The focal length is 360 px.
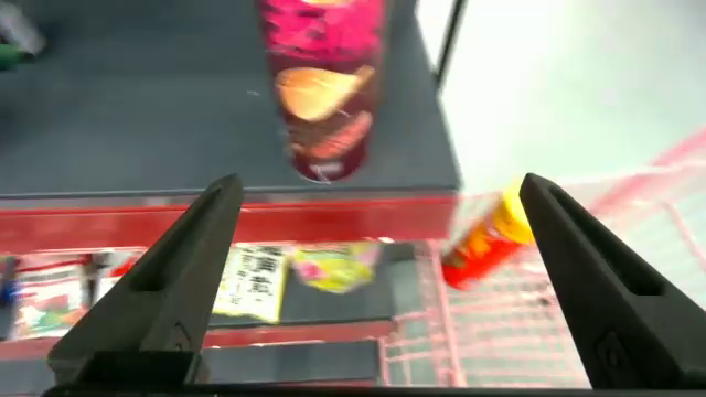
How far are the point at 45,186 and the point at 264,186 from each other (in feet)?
0.506

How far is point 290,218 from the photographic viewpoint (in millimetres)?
273

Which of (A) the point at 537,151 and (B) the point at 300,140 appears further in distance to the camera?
(A) the point at 537,151

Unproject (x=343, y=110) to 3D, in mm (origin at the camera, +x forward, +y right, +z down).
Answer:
(207, -4, -50)

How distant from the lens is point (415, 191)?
27.2cm

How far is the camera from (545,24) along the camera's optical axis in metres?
1.920

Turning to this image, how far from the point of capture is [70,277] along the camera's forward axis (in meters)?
0.601

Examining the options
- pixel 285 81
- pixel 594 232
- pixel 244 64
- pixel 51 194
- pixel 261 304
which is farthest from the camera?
pixel 261 304

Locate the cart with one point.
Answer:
(441, 313)

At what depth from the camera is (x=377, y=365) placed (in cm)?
94.4

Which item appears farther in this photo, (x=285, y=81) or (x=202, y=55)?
(x=202, y=55)

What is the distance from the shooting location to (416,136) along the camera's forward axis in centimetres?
29.8

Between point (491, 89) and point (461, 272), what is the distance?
1459 millimetres

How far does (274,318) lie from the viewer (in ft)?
2.009

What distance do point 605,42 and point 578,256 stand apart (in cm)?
240.6

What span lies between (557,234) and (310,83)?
5.40 inches

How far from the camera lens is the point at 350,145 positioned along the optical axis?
234 mm

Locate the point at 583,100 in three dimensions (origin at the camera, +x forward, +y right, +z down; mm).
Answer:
(1740, 1122, -474)
